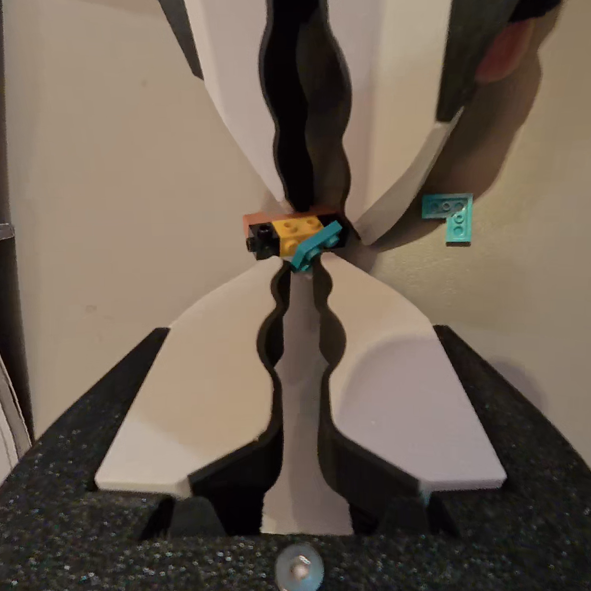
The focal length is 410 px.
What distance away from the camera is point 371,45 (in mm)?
87

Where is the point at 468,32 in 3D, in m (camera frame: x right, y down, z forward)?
(0.033, -0.049, 0.076)

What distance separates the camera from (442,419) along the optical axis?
0.073 meters

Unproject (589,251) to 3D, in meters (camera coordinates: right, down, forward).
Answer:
(0.093, -0.014, 0.128)

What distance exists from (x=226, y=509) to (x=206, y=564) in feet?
0.072

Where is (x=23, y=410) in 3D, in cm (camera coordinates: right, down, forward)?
(-12.8, 5.4, 19.7)

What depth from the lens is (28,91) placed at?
0.192 metres

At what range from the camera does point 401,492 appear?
6.5 centimetres

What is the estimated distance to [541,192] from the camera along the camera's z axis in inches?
5.20

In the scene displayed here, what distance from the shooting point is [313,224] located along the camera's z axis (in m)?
0.134

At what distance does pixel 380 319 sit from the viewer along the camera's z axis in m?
0.098

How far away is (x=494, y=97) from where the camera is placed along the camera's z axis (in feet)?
0.443

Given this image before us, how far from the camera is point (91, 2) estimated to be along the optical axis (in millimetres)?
181

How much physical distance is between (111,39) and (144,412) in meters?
0.175
